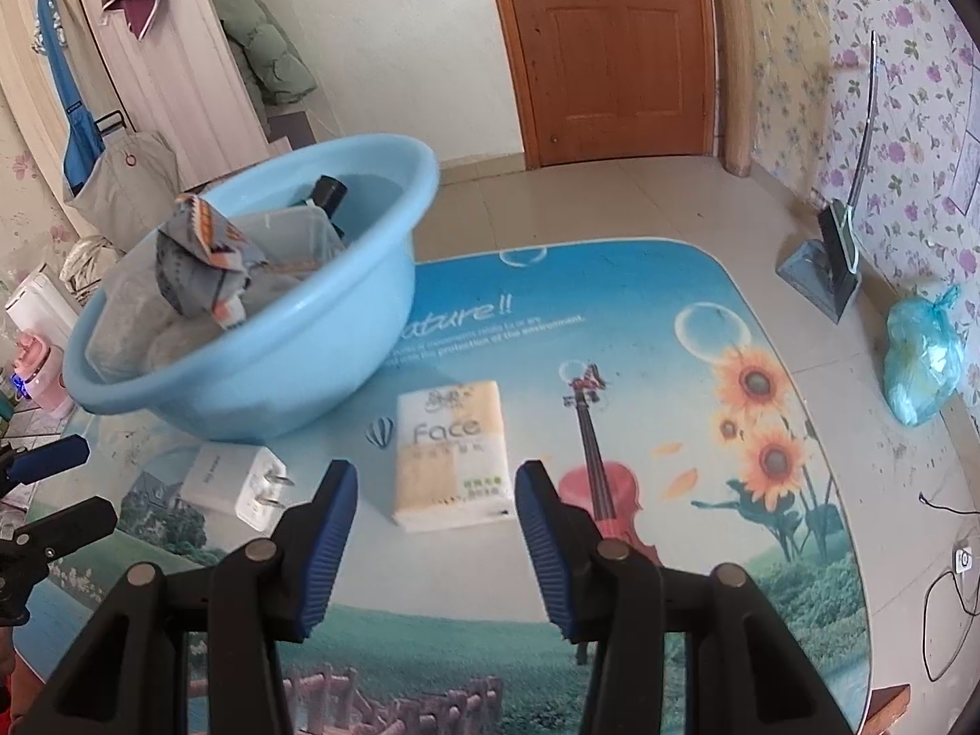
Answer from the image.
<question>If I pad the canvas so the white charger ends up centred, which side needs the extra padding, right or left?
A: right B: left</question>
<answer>B</answer>
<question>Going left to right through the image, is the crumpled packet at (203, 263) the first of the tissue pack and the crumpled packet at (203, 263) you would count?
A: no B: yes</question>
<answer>B</answer>
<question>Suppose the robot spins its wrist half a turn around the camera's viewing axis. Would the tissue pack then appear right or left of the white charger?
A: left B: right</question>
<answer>A</answer>
